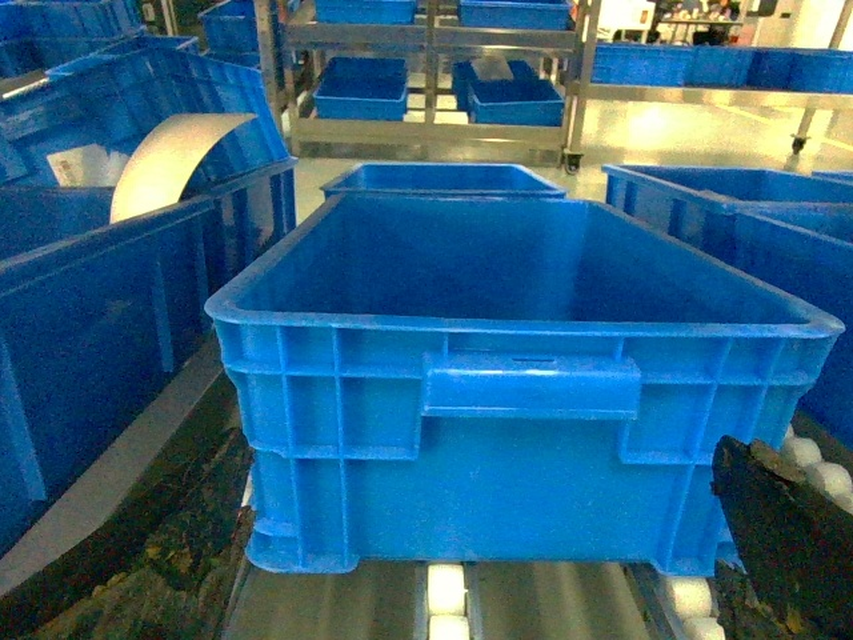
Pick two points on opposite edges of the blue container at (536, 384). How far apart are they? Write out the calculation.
Physical size ≈ 29.2 cm
Edge pixels: (234, 383), (809, 385)
Apparent size = √((809 - 234)² + (385 - 383)²) = 575 px
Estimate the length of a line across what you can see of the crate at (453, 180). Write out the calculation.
Physical size ≈ 31.9 cm
Edge pixels: (332, 180), (545, 180)
Apparent size = 545 - 332 = 213 px
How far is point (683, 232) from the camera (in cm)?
74.2
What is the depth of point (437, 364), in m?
0.25
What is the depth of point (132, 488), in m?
0.36
